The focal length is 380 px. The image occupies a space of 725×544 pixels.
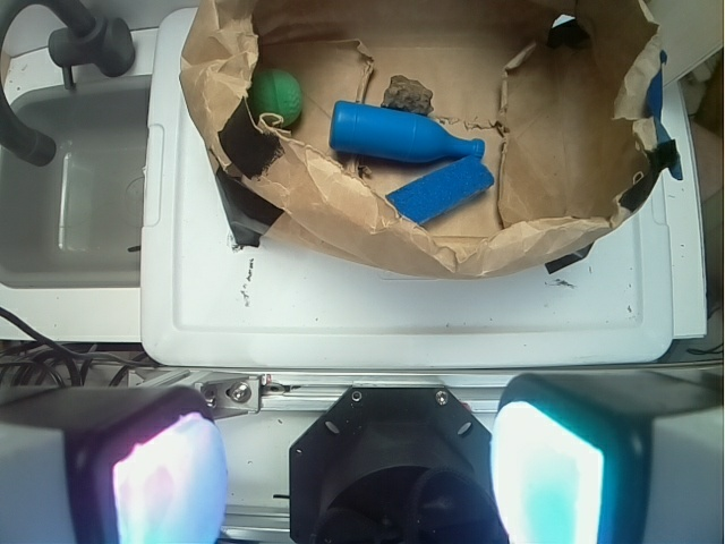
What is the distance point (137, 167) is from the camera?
36.7 cm

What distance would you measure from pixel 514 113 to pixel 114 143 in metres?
0.372

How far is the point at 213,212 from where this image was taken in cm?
28.6

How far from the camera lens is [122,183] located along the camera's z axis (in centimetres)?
36.7

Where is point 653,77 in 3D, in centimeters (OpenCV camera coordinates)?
(15.0, -9.7, 16.3)

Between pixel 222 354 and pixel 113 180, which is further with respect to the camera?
pixel 113 180

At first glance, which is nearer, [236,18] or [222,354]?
[236,18]

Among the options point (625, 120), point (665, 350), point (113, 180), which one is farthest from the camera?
point (113, 180)

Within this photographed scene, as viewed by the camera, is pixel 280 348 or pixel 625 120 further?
pixel 280 348

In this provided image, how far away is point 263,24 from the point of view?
267 millimetres

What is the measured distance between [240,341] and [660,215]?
1.106 feet

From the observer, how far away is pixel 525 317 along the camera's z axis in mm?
270

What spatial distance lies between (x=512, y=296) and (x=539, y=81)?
167mm

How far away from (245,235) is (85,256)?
0.207 m

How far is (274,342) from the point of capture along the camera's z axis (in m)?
0.276

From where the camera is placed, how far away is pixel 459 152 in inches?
10.38

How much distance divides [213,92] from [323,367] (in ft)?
0.622

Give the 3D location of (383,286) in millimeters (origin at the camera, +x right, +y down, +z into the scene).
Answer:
(29, 6, 275)

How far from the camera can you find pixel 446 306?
0.272 m

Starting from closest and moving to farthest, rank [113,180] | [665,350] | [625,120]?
[625,120]
[665,350]
[113,180]

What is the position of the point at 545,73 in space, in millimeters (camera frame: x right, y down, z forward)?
(155, -158, 276)

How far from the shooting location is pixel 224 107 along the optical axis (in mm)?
168

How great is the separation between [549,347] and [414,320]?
10.1cm
